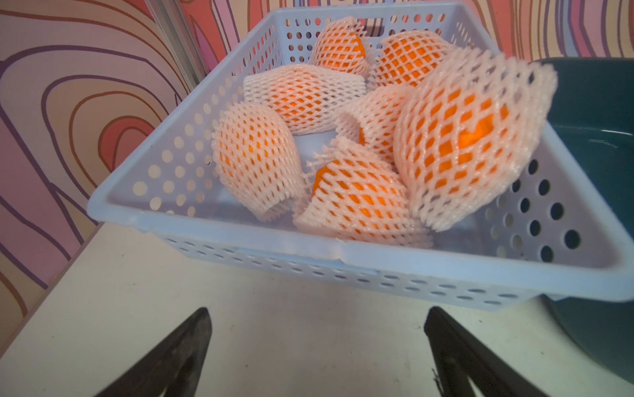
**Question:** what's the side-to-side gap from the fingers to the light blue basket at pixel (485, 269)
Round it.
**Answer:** right 6 centimetres

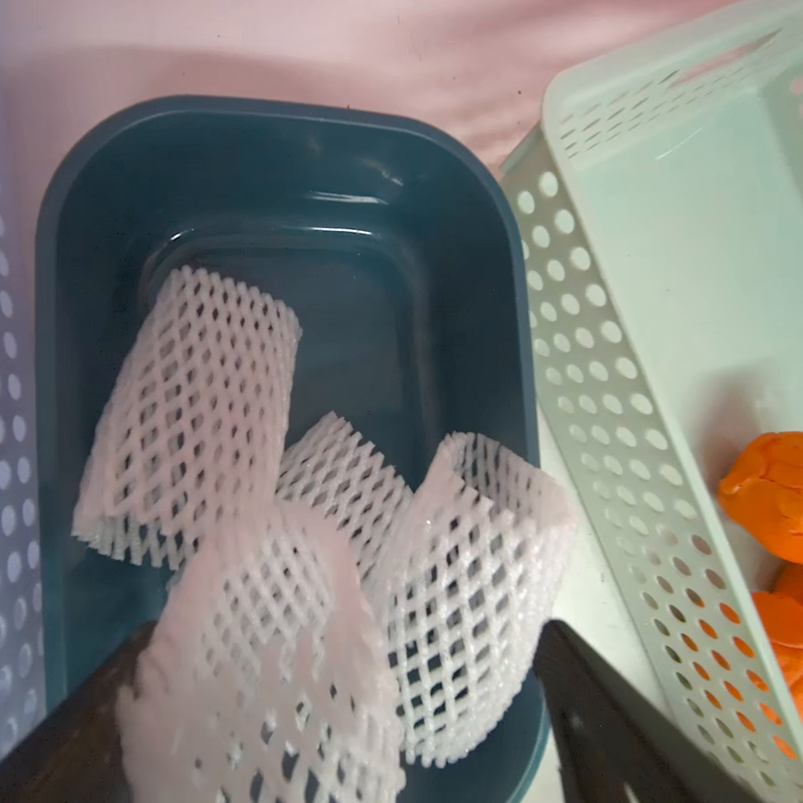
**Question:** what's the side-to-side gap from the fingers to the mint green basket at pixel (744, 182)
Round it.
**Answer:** right 25 centimetres

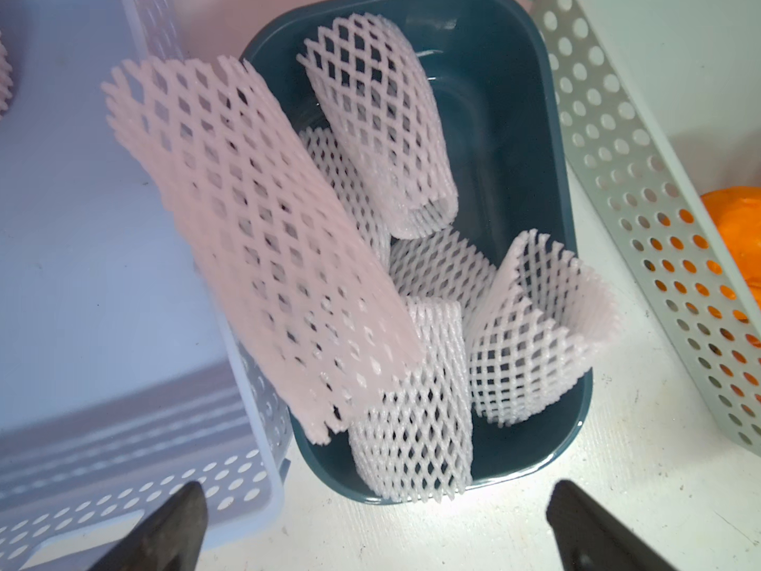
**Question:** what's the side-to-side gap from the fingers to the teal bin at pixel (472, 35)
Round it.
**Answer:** right 5 centimetres

